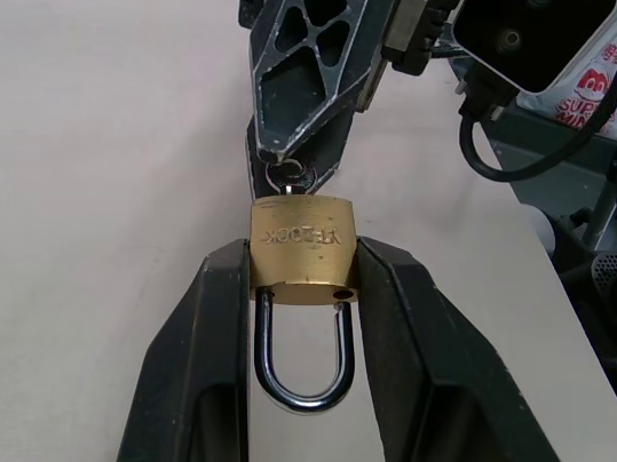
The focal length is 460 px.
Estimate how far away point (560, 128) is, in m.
0.854
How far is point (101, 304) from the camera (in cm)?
19.6
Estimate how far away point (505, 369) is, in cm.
6.1
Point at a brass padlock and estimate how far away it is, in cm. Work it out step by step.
Location: (302, 235)
Endpoints: (303, 194), (303, 304)
Apparent size = 304 − 194 = 110 px
True size ≈ 2.3 cm
Depth = focal length × true size ÷ apparent size = 460 × 2.3 ÷ 110 = 9.6 cm
